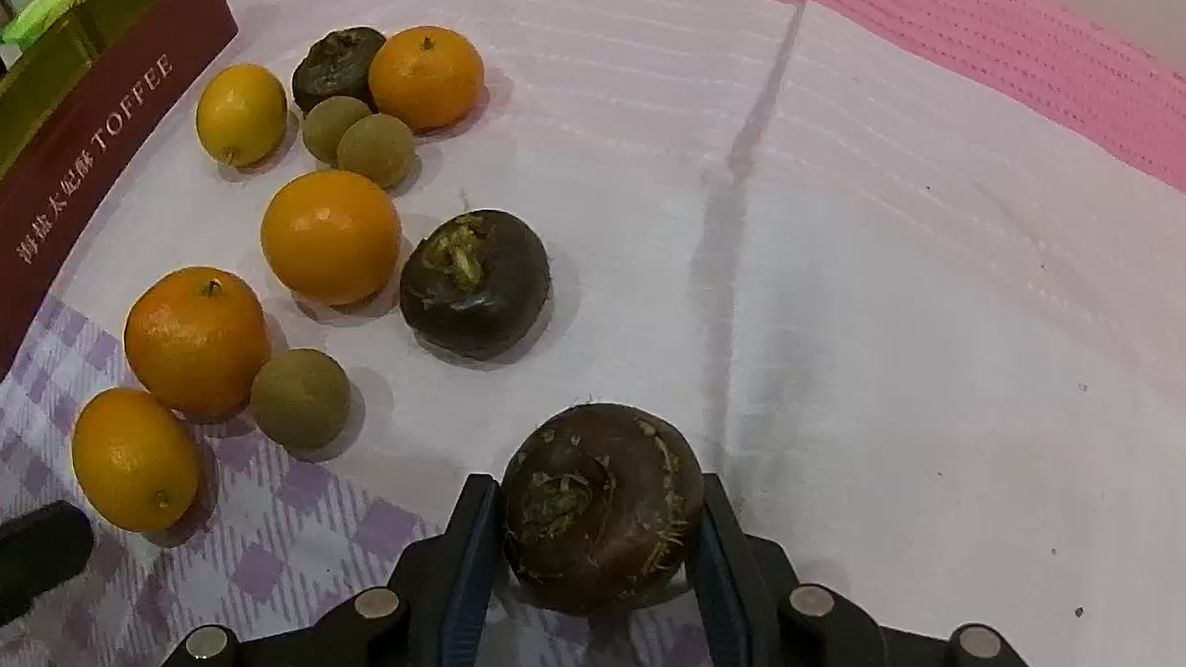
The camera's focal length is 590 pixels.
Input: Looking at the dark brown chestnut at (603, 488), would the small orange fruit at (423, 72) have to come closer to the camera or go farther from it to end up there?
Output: closer
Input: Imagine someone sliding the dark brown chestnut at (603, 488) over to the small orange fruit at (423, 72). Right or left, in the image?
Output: left
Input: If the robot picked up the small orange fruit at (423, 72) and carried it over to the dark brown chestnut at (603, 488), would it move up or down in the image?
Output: down
